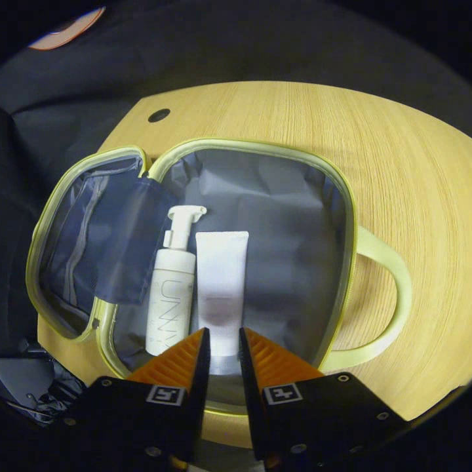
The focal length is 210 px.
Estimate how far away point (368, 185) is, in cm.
23.6
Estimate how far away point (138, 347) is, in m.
0.199
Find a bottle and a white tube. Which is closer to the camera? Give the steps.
Bottle: pixel (172, 284), depth ≈ 19.3 cm
White tube: pixel (221, 246), depth ≈ 22.2 cm
Compare the depths: 19.3 < 22.2
Closer to the camera: bottle
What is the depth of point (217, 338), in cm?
19.0
